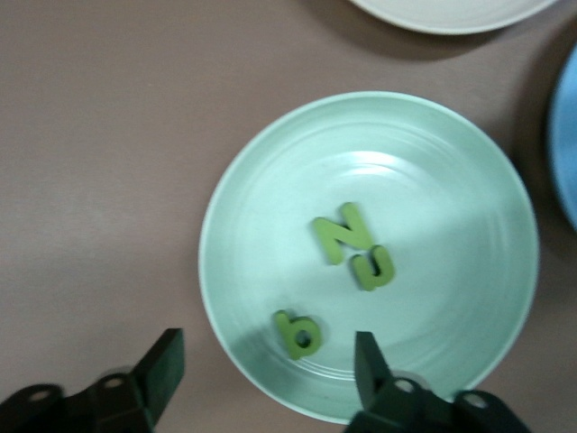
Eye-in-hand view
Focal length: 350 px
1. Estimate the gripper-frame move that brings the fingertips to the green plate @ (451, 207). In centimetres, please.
right 11.0cm, up 6.5cm and forward 6.0cm
